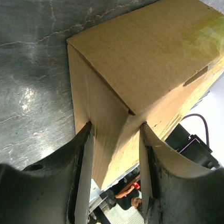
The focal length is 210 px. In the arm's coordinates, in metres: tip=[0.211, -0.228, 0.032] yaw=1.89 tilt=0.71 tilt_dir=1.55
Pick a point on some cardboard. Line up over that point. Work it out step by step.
Cardboard: pixel (157, 52)
Going straight down, the gripper lands at: (115, 127)
Gap right in the picture ≈ 0.025 m
Gap up in the picture ≈ 0.065 m
Picture right, in the arm's axes = (cos(yaw), sin(yaw)) = (cos(1.89), sin(1.89)) = (-0.314, 0.949)
Picture up, in the arm's axes = (-sin(yaw), cos(yaw)) = (-0.949, -0.314)
Move = gap right * picture right + gap up * picture up = 0.025 * (-0.314, 0.949) + 0.065 * (-0.949, -0.314) = (-0.070, 0.003) m
Target = tip + move = (0.211, -0.228) + (-0.070, 0.003) = (0.141, -0.225) m
Distance to move = sqrt((-0.070)^2 + 0.003^2) = 0.070 m
Lined up before the move (within 0.02 m)? 0.070 >= 0.02, so no
